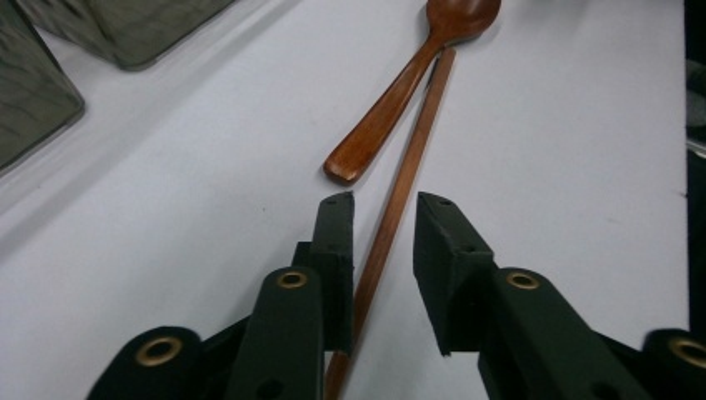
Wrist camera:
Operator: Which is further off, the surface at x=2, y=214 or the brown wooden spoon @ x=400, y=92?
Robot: the brown wooden spoon @ x=400, y=92
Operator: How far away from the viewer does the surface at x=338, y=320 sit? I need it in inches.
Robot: 3.0 inches
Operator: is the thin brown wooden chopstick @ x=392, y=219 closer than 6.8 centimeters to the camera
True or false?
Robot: false
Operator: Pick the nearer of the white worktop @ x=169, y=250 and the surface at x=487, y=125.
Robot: the white worktop @ x=169, y=250
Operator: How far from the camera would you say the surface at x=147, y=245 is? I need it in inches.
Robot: 5.3 inches
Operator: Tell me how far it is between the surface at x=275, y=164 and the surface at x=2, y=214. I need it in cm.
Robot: 10.3 centimeters
